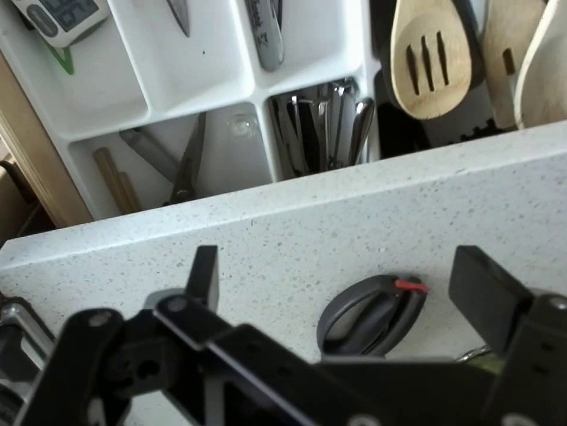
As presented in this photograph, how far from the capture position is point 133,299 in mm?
340

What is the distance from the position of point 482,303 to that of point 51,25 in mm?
366

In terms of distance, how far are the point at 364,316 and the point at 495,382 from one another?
28.0 cm

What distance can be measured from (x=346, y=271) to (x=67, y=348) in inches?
10.51

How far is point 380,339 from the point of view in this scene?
0.36 m

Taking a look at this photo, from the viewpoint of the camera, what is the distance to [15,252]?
32.3cm

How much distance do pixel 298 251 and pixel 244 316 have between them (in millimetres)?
82

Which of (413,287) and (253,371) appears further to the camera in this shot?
(413,287)

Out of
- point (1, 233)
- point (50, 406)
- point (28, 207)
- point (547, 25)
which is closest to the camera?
point (50, 406)

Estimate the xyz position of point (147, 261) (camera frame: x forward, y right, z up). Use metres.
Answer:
(0.318, -0.102, -0.037)

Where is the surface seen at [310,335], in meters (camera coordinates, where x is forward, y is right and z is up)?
(0.385, 0.024, -0.108)

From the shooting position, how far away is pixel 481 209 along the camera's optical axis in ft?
1.05

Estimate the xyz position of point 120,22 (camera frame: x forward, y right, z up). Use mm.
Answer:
(333, -128, 150)

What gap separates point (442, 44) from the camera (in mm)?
332

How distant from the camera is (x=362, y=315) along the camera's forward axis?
1.166 ft

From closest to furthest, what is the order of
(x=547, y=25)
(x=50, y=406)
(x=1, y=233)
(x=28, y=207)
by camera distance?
1. (x=50, y=406)
2. (x=547, y=25)
3. (x=1, y=233)
4. (x=28, y=207)

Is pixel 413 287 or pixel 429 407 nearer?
pixel 429 407

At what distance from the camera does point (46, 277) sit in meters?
0.32

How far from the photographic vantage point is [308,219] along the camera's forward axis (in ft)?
1.01

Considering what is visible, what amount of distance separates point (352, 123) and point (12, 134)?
27.9 centimetres

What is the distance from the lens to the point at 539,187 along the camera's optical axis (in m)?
0.31

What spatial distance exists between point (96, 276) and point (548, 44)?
1.211 ft

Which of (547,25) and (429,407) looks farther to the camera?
(547,25)
